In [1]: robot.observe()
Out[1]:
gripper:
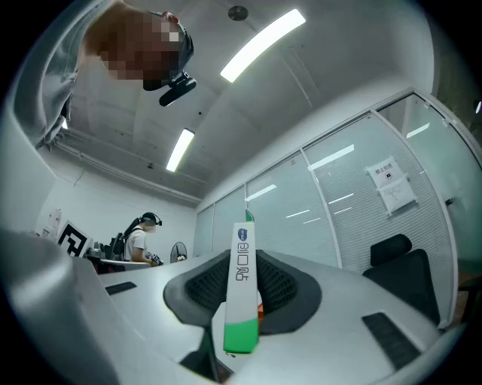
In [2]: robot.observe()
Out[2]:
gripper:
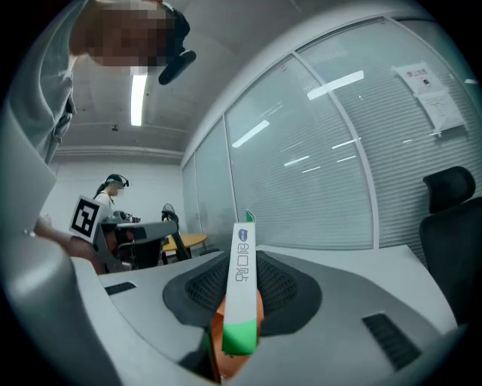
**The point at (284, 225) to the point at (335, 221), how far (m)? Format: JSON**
{"value_m": 0.36}

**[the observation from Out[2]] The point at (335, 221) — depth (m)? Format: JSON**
{"value_m": 0.57}

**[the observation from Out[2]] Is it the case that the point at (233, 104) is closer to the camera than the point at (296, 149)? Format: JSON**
{"value": false}

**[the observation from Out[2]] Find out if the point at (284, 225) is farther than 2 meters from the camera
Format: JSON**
{"value": false}

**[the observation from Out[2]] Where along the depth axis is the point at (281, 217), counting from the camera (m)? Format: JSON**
{"value_m": 0.85}

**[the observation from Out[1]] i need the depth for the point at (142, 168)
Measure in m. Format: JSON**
{"value_m": 3.09}

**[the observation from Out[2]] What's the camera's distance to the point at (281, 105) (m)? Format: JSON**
{"value_m": 0.82}

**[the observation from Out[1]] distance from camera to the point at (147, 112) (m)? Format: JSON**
{"value_m": 1.99}

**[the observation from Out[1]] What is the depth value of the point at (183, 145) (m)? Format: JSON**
{"value_m": 1.99}

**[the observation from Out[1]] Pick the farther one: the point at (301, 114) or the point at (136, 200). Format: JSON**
{"value": "point at (136, 200)"}

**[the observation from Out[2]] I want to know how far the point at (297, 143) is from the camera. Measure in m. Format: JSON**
{"value_m": 0.75}

